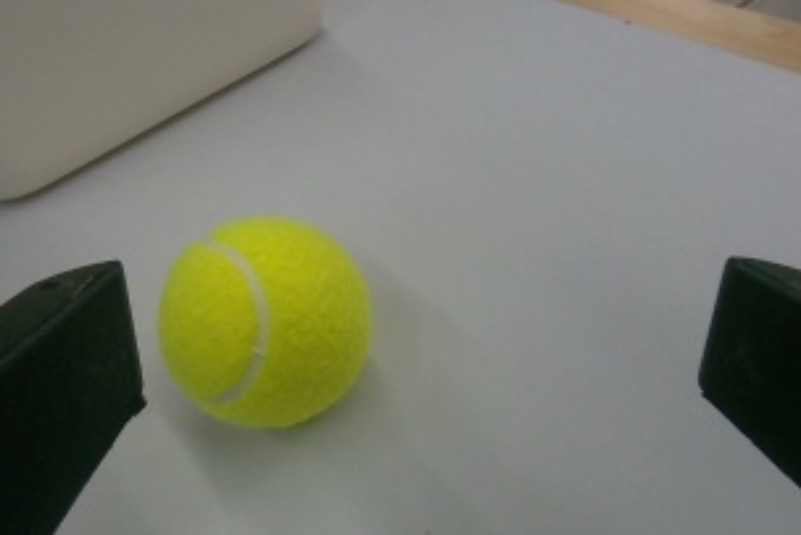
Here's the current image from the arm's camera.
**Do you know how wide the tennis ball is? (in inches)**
The tennis ball has a width of 2.4 inches.

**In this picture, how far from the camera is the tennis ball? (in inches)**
The z-distance from the camera to the tennis ball is 6.0 inches.

